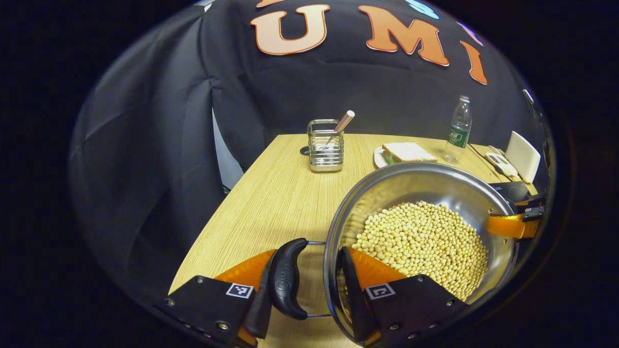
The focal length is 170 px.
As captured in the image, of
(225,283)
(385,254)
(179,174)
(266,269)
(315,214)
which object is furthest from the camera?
(179,174)

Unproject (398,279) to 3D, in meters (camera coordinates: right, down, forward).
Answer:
(0.051, 0.068, 0.062)

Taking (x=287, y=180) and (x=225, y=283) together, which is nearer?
(x=225, y=283)

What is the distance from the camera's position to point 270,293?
0.068 m

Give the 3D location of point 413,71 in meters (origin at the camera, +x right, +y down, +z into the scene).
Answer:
(0.374, -0.416, 0.371)

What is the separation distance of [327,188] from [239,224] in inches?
6.51

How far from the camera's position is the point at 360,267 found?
9.2 centimetres

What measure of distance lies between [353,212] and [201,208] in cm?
60.5

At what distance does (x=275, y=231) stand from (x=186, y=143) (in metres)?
0.489

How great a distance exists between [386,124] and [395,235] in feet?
1.658

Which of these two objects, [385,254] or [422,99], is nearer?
[385,254]

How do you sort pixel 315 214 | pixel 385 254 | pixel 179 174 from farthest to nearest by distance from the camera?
pixel 179 174
pixel 315 214
pixel 385 254

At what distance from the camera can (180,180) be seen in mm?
437

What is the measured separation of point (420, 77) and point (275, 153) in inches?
23.90

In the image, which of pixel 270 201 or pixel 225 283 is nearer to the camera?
pixel 225 283

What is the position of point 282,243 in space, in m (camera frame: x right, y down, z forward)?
(-0.036, 0.104, 0.195)

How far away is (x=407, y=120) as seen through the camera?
513mm

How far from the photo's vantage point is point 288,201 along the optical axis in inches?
10.48

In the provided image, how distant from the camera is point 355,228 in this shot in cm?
17.1

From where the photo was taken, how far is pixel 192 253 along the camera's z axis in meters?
0.166

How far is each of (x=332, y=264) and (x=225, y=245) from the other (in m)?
0.168

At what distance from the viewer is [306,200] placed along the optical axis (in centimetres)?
26.5

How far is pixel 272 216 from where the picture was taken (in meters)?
0.236
